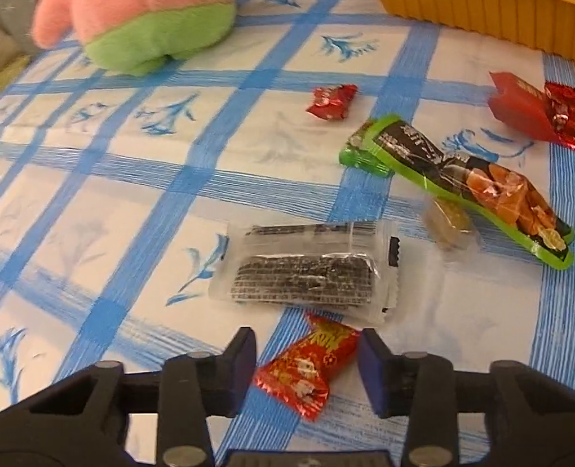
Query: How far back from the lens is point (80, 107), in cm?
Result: Approximately 38.8 centimeters
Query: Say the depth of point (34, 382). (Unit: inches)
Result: Approximately 8.3 inches
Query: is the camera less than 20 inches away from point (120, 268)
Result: Yes
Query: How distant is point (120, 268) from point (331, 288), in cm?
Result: Approximately 13.8 centimeters
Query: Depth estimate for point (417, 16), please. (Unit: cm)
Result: Approximately 32.6 centimeters
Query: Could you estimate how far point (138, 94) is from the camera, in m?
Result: Approximately 0.367 meters
